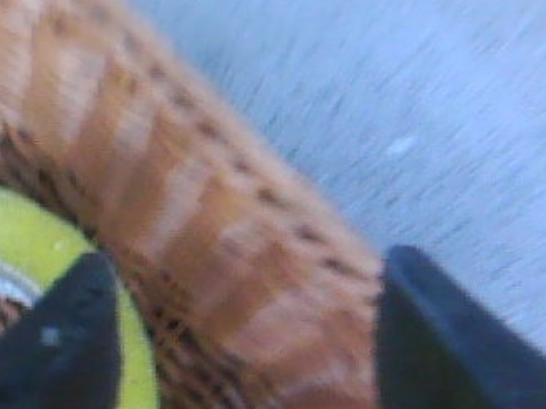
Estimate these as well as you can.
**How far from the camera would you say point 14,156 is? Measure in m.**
That's 0.244 m.

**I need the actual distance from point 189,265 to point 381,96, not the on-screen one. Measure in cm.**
~9.6 cm

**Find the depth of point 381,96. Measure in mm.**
Looks like 280 mm.

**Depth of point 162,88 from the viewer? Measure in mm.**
About 201 mm.

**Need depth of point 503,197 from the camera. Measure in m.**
About 0.278 m.

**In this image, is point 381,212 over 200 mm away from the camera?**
yes

